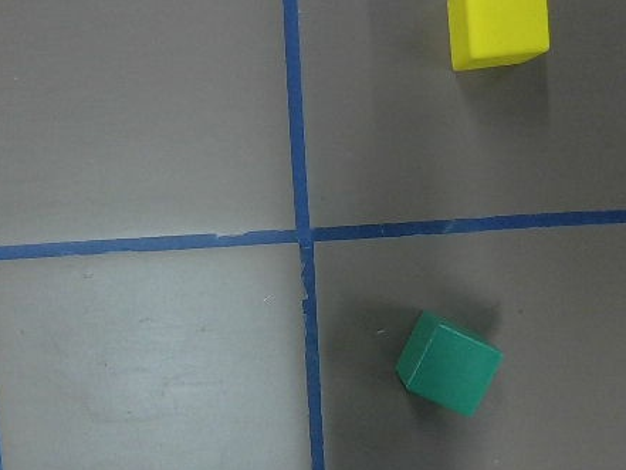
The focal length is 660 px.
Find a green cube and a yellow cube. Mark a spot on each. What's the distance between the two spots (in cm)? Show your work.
Green cube: pixel (446, 364), depth ~ 43.5 cm
Yellow cube: pixel (496, 9), depth ~ 40.6 cm
Gap in the image plane ~ 22.5 cm
Depth gap = 43.5 - 40.6 = 2.9 cm
Total distance = sqrt(gap in the image plane**2 + depth gap**2) = sqrt(22.5**2 + 2.9**2) = 22.7 cm
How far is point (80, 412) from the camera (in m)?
0.487
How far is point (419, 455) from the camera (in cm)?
49.7
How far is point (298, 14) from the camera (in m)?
0.449
